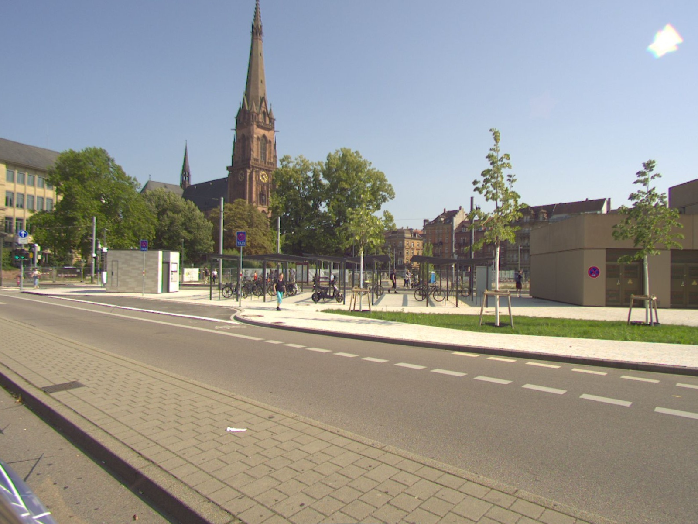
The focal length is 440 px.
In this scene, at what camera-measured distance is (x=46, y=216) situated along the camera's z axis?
66286 mm

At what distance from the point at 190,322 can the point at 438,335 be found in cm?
768

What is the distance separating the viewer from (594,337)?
10960 millimetres

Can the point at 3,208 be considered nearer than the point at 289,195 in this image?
No

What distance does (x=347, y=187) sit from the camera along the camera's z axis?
63755mm

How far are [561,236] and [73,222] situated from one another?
72030 millimetres

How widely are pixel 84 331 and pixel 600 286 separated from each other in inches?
858

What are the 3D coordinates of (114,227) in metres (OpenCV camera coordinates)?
(-37.11, -5.27, 69.11)

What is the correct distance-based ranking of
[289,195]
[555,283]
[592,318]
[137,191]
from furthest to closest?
[137,191] → [289,195] → [555,283] → [592,318]

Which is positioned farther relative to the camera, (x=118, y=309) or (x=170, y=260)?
(x=170, y=260)

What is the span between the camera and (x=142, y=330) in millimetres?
11028

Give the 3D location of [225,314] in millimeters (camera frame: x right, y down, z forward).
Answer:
(-4524, 1857, 15996)

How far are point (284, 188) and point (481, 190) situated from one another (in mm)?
59504

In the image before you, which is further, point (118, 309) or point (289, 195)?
point (289, 195)

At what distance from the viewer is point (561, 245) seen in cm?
2476

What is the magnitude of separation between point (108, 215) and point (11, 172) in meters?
23.2

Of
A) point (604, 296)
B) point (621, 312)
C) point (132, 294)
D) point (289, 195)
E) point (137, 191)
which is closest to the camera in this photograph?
point (621, 312)

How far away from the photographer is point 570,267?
914 inches

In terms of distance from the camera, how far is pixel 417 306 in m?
23.0

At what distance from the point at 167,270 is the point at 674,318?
28.9m

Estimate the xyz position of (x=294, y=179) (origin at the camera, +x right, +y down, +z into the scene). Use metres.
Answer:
(-8.65, -12.78, 69.20)

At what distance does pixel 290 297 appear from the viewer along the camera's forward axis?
27.5 metres

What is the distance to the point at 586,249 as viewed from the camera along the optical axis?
21620 millimetres
